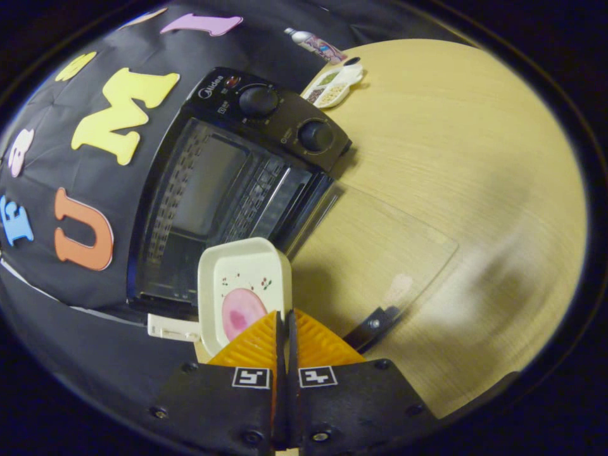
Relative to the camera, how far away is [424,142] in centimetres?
16.6

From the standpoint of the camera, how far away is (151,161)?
1.444 feet

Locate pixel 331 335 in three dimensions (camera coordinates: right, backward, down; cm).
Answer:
(1.8, -10.4, 7.2)

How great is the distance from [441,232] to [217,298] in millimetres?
238

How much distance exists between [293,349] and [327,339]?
22 millimetres

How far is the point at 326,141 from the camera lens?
18.6 cm

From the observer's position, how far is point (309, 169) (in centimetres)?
21.8

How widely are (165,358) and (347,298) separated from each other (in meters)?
0.64

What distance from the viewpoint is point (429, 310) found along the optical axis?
0.12 metres

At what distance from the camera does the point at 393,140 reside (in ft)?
0.65

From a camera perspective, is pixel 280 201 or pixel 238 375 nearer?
pixel 238 375

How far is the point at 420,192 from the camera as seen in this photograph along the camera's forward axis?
162mm

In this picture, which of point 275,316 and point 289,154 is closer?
point 275,316

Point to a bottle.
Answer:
[313,42]

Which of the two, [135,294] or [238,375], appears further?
[135,294]

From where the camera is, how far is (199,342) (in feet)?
1.46

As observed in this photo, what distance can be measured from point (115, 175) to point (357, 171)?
0.66 metres

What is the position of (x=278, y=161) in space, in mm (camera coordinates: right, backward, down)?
(-26, -211, -83)
